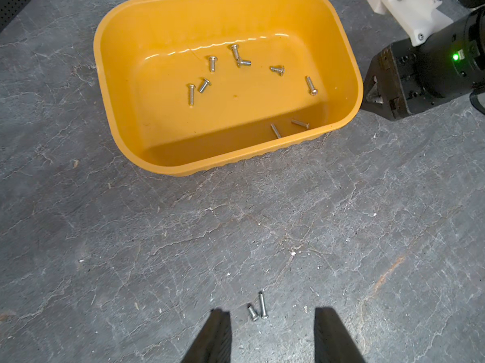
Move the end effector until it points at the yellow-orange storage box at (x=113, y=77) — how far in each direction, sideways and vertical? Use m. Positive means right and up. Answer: -0.14, +0.05
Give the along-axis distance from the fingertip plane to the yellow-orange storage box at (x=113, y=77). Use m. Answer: 0.20
